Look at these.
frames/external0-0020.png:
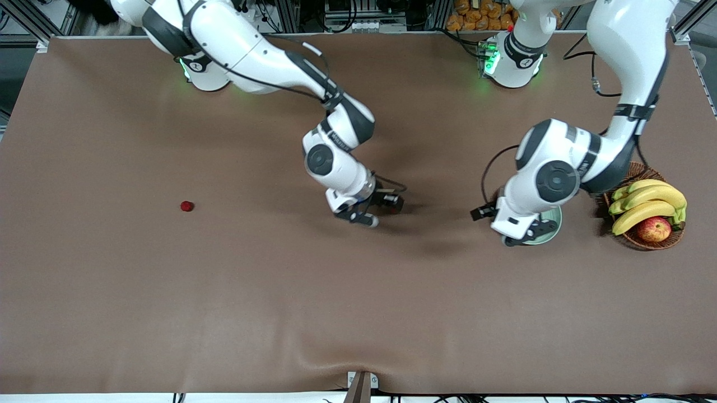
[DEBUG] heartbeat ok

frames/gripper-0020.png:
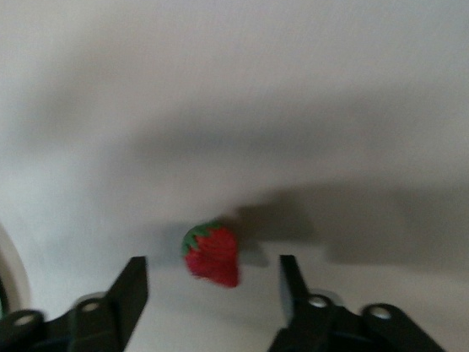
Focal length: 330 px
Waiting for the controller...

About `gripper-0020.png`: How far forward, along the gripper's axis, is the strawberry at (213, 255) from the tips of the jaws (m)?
0.016 m
